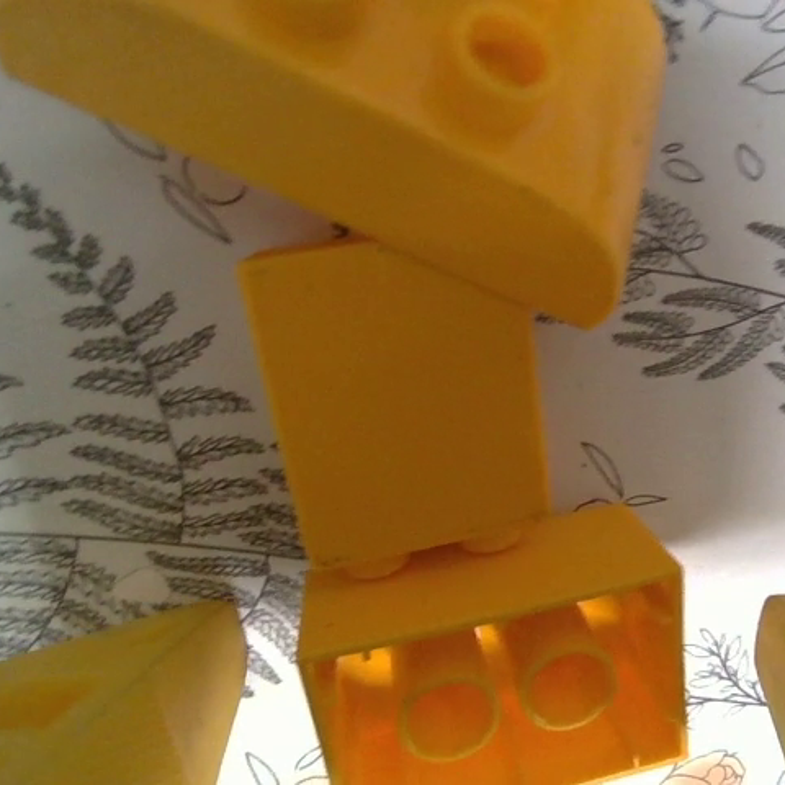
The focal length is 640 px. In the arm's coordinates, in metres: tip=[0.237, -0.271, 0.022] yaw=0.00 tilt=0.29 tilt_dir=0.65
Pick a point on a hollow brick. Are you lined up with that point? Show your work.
Hollow brick: at (491, 654)
Where the gripper would land: (500, 626)
Offset right in the image ≈ -0.003 m
Offset up in the image ≈ 0.001 m
Image right, in the arm's axes = (cos(yaw), sin(yaw)) = (cos(0.00), sin(0.00)) = (1.000, 0.000)
Image up, in the arm's axes = (-sin(yaw), cos(yaw)) = (0.000, 1.000)
Move = offset right × image right + offset up × image up = -0.003 × (1.000, 0.000) + 0.001 × (0.000, 1.000) = (-0.003, 0.001) m
Goal = tip + move = (0.237, -0.271) + (-0.003, 0.001) = (0.234, -0.270) m
Length of the move = √((-0.003)² + 0.001²) = 0.003 m
Lined up (within 0.02 m)? 0.003 < 0.02, so yes
